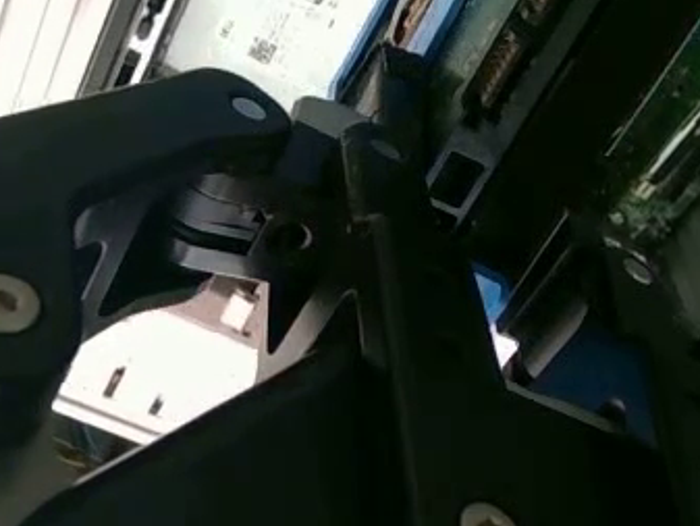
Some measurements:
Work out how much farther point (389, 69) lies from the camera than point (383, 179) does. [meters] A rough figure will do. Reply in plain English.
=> Compared with point (383, 179), point (389, 69) is farther from the lens by 0.04 meters.
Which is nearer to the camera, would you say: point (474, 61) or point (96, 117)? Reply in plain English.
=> Comparing point (474, 61) and point (96, 117), the smaller distance from the camera belongs to point (96, 117).
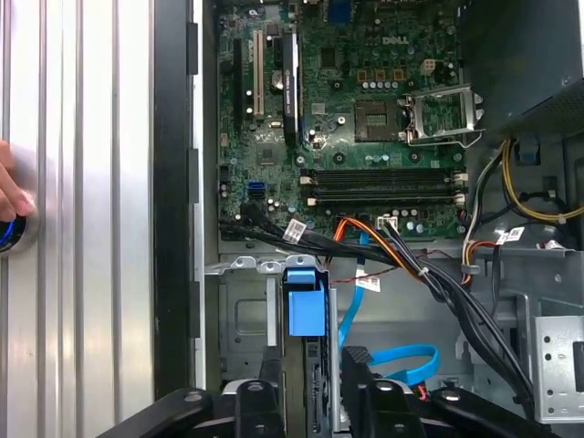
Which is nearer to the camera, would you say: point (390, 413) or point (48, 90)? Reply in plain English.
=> Comparing point (390, 413) and point (48, 90), the smaller distance from the camera belongs to point (390, 413).
